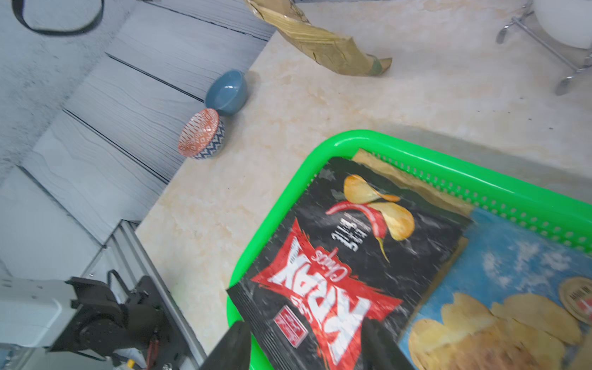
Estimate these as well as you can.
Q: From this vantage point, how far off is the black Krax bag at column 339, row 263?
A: 22.4cm
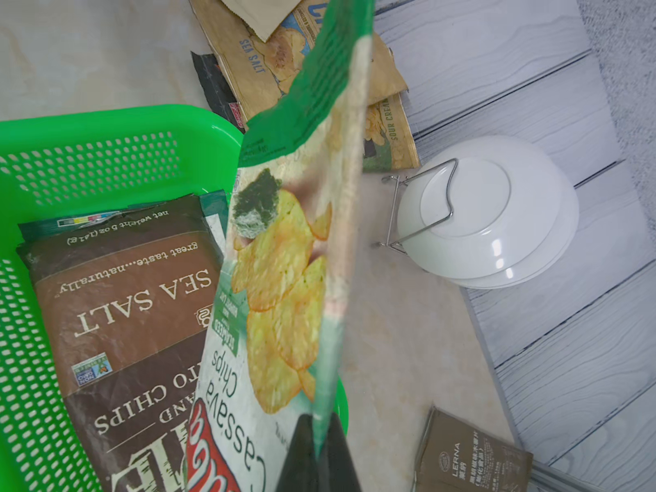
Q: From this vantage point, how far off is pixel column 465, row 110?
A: 46.0cm
